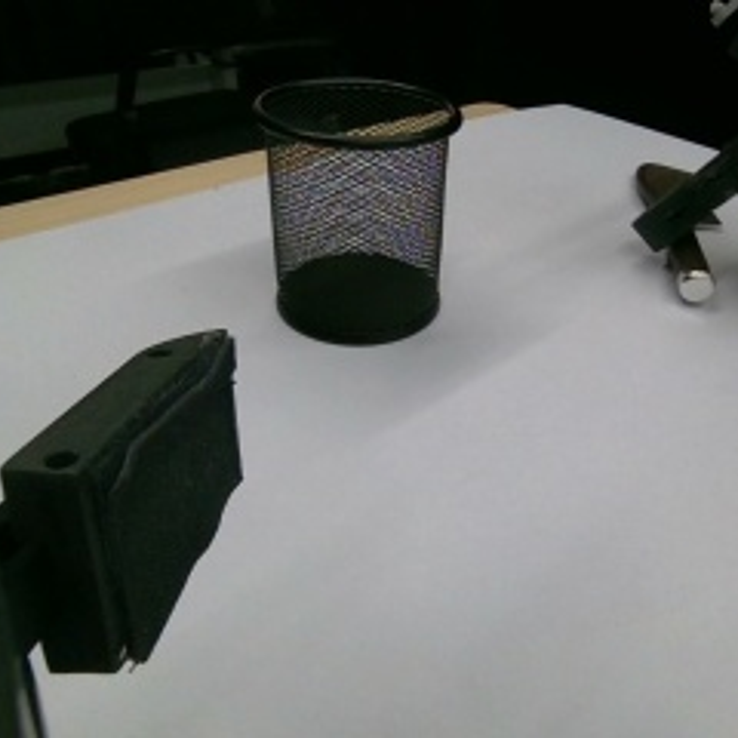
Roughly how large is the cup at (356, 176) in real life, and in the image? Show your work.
Actual size ≈ 12.8 cm
Edge pixels: (356, 78), (356, 342)
Size in the image = 342 − 78 = 264 px
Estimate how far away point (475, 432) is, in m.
0.275
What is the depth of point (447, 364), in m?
0.311
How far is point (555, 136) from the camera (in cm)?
59.9
